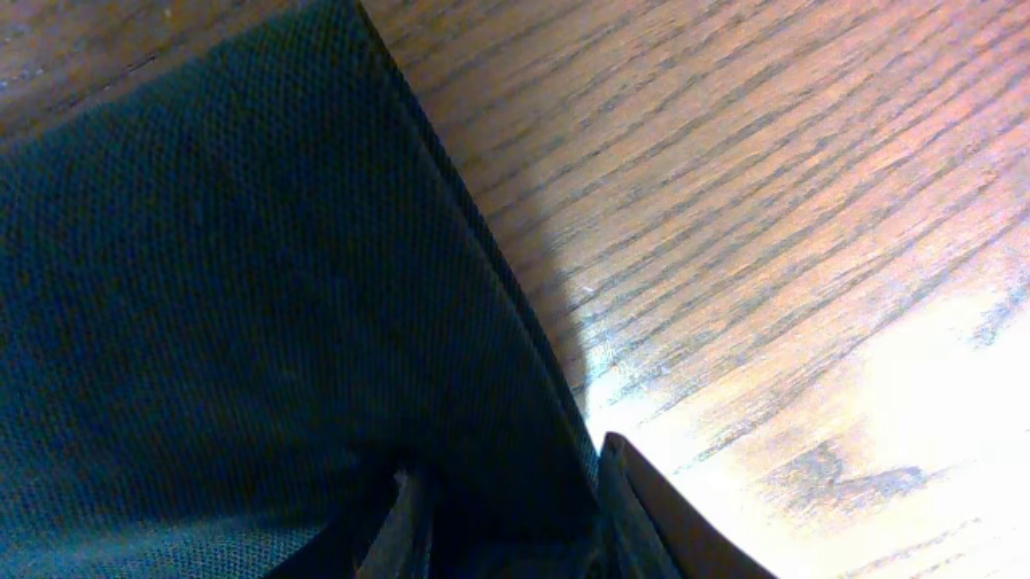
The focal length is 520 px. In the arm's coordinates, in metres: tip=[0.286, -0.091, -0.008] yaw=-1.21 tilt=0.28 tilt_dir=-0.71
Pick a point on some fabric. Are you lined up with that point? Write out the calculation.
Fabric: pixel (274, 343)
Where the gripper would land: (507, 474)
Gap right in the picture ≈ -0.038 m
Gap up in the picture ≈ 0.028 m
Picture right, in the arm's axes = (cos(yaw), sin(yaw)) = (cos(-1.21), sin(-1.21)) = (0.353, -0.936)
Picture up, in the arm's axes = (-sin(yaw), cos(yaw)) = (0.936, 0.353)
Move = gap right × picture right + gap up × picture up = -0.038 × (0.353, -0.936) + 0.028 × (0.936, 0.353) = (0.013, 0.045) m
Goal = tip + move = (0.286, -0.091) + (0.013, 0.045) = (0.299, -0.046) m
Distance to move = √(0.013² + 0.045²) = 0.047 m
Lined up (within 0.02 m)? 0.047 ≥ 0.02, so no
